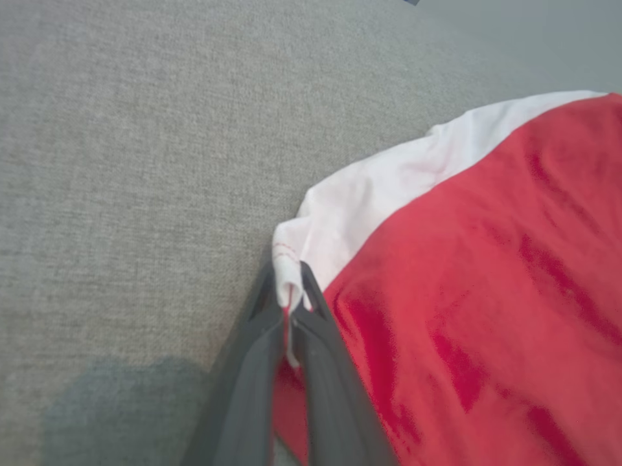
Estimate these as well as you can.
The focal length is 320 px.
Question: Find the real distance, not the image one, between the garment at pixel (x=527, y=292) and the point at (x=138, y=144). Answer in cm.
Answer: approximately 15.5 centimeters

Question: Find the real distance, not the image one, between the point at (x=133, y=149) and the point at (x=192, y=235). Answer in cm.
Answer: approximately 3.4 centimeters

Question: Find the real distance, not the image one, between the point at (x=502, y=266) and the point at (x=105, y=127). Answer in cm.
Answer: approximately 15.3 centimeters

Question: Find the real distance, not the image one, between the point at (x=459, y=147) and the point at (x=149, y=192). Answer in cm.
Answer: approximately 13.5 centimeters

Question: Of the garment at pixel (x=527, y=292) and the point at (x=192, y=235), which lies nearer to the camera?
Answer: the point at (x=192, y=235)

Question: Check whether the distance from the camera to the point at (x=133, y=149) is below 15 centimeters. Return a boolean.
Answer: true

